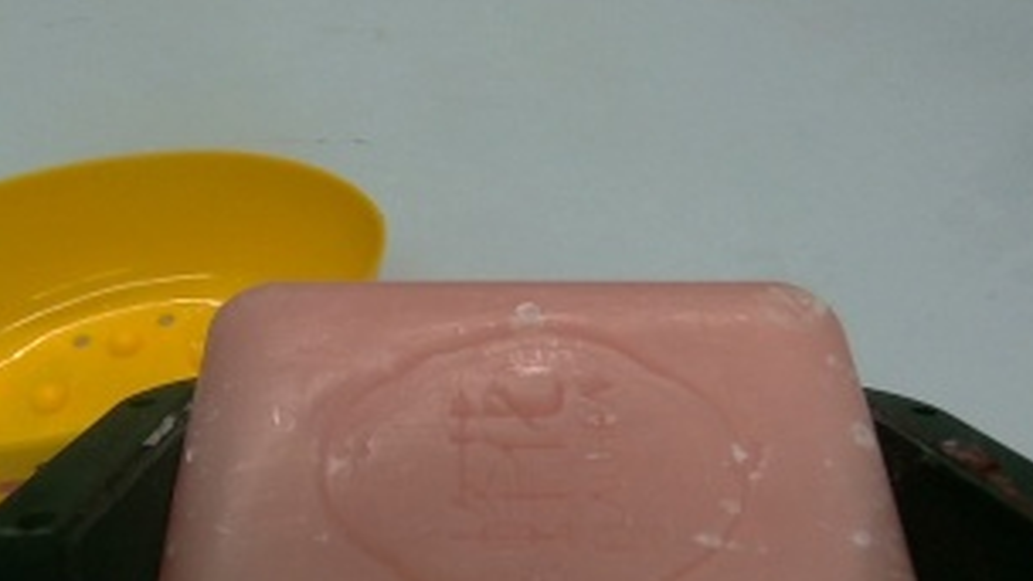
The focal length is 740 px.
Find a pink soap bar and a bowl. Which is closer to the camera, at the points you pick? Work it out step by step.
Pink soap bar: pixel (538, 548), depth ≈ 6.9 cm
Bowl: pixel (22, 300), depth ≈ 17.5 cm
Compare the depths: 6.9 < 17.5
Closer: pink soap bar
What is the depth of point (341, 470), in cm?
7.3
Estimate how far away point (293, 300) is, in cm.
8.3
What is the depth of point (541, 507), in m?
0.07
